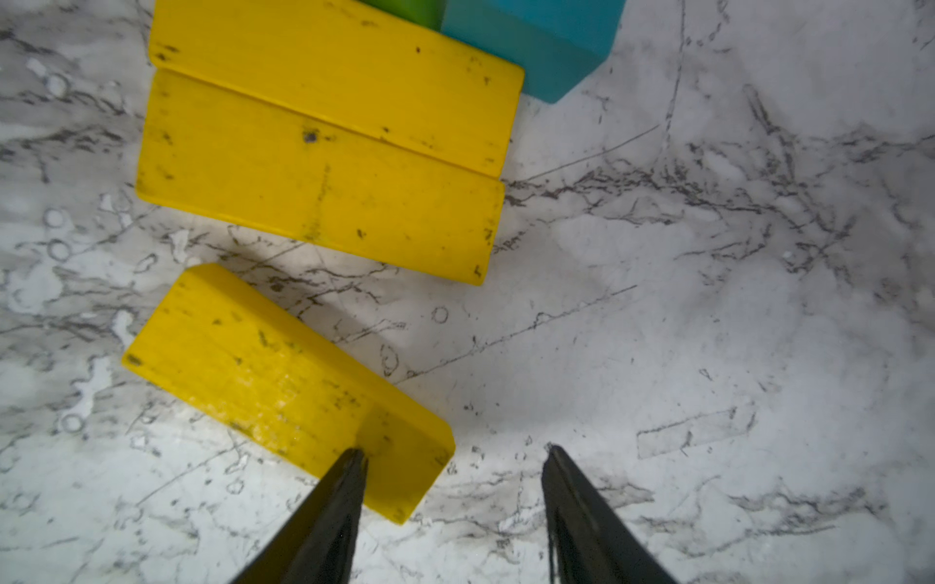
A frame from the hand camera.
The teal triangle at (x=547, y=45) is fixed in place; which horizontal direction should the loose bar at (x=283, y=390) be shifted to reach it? right
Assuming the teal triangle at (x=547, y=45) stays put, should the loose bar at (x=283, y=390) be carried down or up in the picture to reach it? up
